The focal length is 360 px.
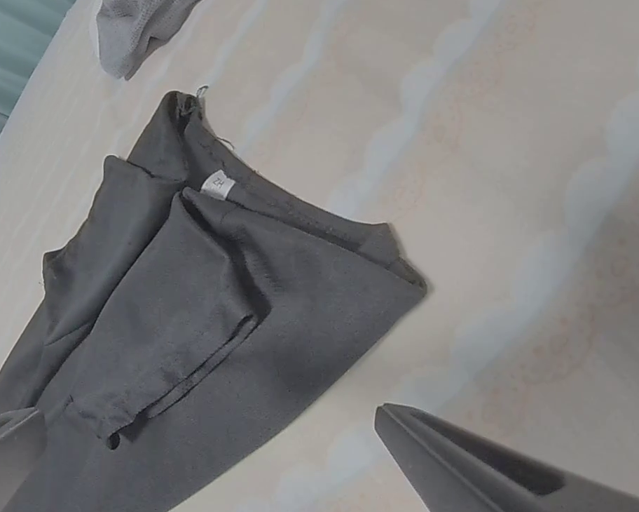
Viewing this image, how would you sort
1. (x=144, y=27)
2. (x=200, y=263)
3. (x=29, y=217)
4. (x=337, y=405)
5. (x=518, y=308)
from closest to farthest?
(x=518, y=308), (x=337, y=405), (x=200, y=263), (x=144, y=27), (x=29, y=217)

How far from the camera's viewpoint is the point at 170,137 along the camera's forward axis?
22.5 cm

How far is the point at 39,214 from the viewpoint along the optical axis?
367 mm

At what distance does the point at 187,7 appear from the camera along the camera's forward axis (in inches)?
10.88

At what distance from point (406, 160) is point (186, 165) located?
138mm

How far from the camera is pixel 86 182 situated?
309 millimetres

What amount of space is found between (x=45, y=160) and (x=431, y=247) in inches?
21.24

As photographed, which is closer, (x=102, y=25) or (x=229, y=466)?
(x=229, y=466)

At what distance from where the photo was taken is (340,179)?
0.536 ft

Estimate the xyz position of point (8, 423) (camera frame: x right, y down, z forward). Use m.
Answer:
(-0.068, 0.042, 0.059)

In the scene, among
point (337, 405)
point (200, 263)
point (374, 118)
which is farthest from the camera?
point (200, 263)

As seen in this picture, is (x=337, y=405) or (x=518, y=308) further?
(x=337, y=405)

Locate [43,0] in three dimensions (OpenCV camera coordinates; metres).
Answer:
(-0.985, -1.002, 0.913)

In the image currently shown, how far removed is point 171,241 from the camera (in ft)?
0.663

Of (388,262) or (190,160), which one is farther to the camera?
(190,160)

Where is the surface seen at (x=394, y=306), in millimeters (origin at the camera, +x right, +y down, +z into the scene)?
(28, 18, 136)

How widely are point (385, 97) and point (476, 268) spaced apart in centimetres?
8.4

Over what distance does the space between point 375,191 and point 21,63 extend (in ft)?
5.429

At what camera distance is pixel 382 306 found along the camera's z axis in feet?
0.454

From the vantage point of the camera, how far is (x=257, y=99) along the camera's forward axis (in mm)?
203

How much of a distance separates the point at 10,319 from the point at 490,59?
1.709 ft

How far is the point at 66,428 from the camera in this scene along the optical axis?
21.0 cm

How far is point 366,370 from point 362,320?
18mm
